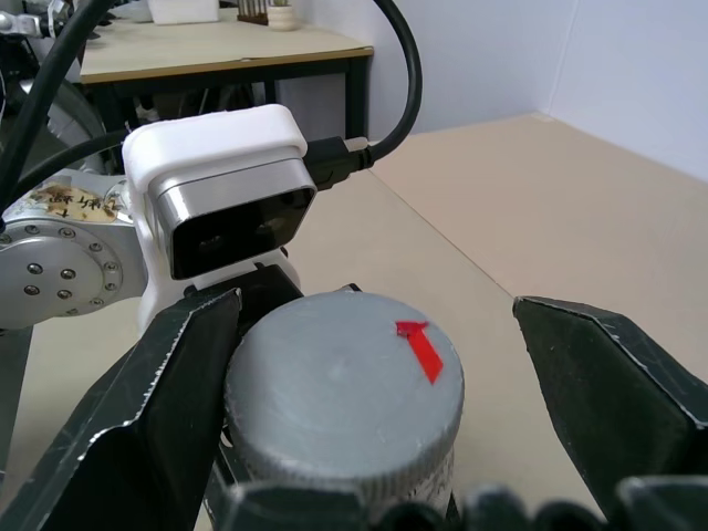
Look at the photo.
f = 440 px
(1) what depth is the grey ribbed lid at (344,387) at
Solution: Approximately 82 mm
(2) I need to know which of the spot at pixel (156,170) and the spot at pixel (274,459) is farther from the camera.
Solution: The spot at pixel (156,170)
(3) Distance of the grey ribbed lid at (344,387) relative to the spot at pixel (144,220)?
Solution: Approximately 81 mm
